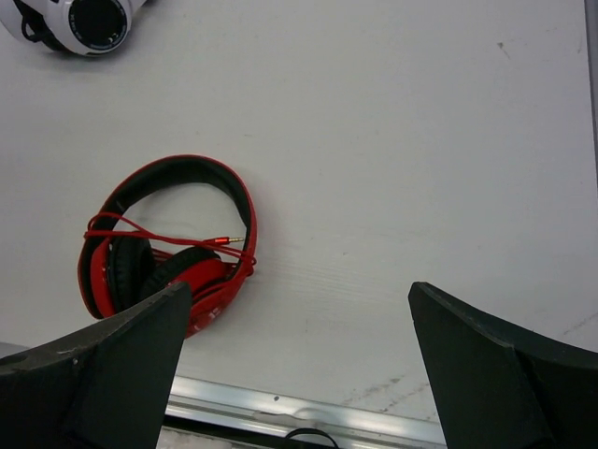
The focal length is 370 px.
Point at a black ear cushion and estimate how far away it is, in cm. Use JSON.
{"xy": [193, 254], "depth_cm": 32.3}
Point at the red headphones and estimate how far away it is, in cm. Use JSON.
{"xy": [123, 271], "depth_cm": 30.5}
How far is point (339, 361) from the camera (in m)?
0.36
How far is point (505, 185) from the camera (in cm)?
40.2
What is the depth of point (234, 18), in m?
0.48
